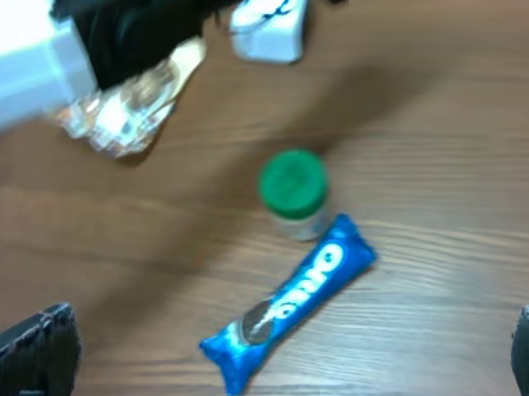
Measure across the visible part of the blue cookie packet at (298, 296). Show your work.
Physical size ≈ 17.9 cm
Edges: (220, 369), (361, 238)
Apparent size = √((361 − 220)² + (369 − 238)²) = 192 px
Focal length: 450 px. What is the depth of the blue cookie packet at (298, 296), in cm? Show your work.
Depth = focal length × physical size ÷ apparent size = 450 × 17.9 ÷ 192 = 42.0 cm
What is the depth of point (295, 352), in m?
0.43
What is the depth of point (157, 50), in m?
0.27
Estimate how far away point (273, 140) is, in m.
0.56
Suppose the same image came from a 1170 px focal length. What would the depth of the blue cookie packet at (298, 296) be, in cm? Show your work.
Depth = focal length × physical size ÷ apparent size = 1170 × 17.9 ÷ 192 = 109.1 cm
